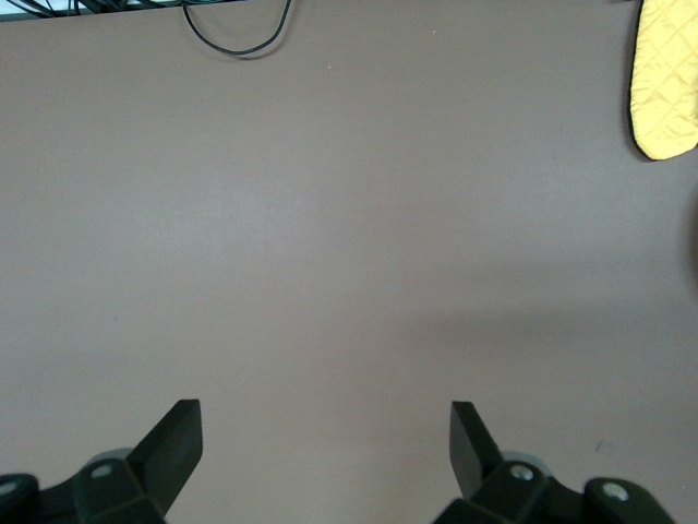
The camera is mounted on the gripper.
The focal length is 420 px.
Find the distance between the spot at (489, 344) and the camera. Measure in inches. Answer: 24.5
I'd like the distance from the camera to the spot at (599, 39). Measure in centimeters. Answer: 58.8
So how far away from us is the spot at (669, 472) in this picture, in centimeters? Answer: 62.6
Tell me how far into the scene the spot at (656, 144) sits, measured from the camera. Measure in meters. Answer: 0.581
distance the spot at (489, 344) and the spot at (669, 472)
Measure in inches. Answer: 13.1
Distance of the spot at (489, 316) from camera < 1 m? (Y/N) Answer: Y
